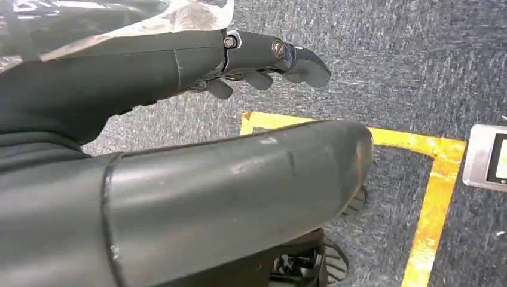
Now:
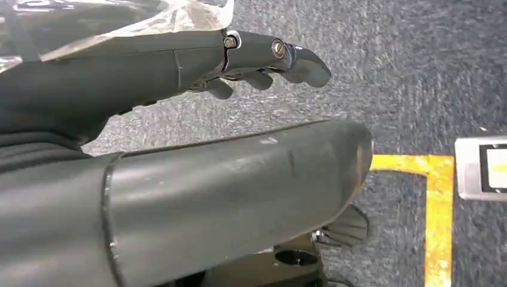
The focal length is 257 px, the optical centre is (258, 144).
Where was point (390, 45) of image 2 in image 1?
[425, 13]
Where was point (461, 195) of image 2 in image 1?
[464, 181]
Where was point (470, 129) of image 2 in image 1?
[491, 116]
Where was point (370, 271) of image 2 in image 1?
[360, 239]
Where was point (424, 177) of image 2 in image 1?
[431, 159]
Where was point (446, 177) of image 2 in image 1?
[454, 161]
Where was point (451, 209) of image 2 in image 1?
[451, 193]
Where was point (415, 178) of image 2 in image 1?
[422, 158]
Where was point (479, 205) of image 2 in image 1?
[480, 192]
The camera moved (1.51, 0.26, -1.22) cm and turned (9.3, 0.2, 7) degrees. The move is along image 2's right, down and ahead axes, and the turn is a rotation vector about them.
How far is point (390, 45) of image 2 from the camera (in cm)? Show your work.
In image 1: (425, 13)
Lens distortion: small
With the camera's turn undone = (425, 13) rotated by (-9.3, -0.2, -7) degrees = (399, 45)
Disparity in x = 399 - 390 = 9 px, too small to triangulate
Depth by eye ~ 59.6 cm
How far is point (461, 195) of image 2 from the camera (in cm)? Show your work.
In image 1: (464, 181)
Lens distortion: small
With the camera's turn undone = (464, 181) rotated by (-9.3, -0.2, -7) degrees = (474, 198)
Disparity in x = 474 - 461 = 13 px
Pixels from centre = 474 - 258 = 216 px
Depth = (focal length * move right - pixels from centre * move ahead) / disparity = (257 * 1.51 - 216 * (-1.22)) / 13 = (388.07 - (-263.52)) / 13 = 651.59 / 13 = 50.1 cm
